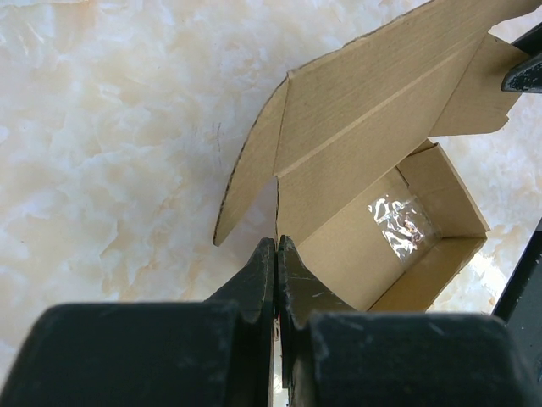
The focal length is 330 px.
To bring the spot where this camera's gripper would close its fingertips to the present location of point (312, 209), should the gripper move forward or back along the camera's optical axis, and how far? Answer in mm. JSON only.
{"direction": "forward", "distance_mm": 27}

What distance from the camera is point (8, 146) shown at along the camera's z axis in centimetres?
21.3

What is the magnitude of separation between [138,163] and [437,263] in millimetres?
262

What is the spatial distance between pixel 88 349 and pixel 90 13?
0.945 ft

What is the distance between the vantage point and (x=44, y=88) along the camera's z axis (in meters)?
0.225

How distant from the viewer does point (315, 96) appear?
0.364ft

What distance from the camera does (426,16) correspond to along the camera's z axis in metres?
0.128

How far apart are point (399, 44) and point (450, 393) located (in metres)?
0.131

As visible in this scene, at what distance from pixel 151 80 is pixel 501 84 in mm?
241

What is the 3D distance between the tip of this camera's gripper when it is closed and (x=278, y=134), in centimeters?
5.6

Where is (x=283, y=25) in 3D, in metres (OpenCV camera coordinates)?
(0.007, -0.162, 0.298)

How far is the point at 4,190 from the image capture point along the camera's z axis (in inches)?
8.24

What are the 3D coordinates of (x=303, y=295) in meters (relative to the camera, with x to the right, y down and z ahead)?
(0.007, 0.023, 0.084)

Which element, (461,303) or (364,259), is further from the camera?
(461,303)

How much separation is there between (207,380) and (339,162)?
0.462 ft

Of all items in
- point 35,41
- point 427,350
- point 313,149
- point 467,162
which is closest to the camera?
point 427,350

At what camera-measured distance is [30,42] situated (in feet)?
0.743

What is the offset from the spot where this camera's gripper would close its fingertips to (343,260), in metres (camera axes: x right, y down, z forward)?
(0.057, 0.029, 0.133)

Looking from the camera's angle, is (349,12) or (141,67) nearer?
(141,67)

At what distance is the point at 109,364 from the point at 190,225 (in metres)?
0.220

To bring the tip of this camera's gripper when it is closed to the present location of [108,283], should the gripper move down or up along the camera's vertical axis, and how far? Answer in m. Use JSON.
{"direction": "down", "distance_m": 0.035}

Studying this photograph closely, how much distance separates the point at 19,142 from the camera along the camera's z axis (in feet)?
0.708

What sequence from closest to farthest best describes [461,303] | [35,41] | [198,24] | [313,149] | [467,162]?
1. [313,149]
2. [35,41]
3. [198,24]
4. [461,303]
5. [467,162]

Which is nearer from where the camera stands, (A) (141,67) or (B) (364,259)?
(A) (141,67)

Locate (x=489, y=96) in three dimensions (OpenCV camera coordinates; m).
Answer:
(0.142, -0.071, 0.217)

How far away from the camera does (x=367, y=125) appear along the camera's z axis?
0.512ft

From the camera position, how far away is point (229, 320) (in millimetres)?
36
